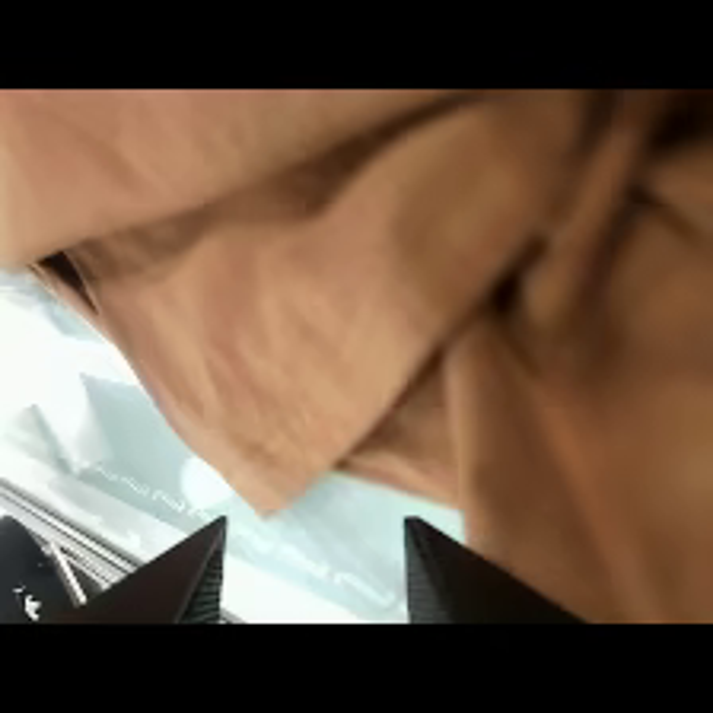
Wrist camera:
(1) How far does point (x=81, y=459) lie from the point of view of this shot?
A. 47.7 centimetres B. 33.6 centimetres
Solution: A
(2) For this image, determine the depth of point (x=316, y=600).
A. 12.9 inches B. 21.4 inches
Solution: A
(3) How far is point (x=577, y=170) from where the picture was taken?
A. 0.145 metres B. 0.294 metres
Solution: A
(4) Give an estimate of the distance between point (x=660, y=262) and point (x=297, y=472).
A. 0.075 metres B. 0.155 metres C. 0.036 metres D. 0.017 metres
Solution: B
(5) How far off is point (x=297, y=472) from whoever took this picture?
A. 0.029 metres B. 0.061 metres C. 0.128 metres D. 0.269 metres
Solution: D
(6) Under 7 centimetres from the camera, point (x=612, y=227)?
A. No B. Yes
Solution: A
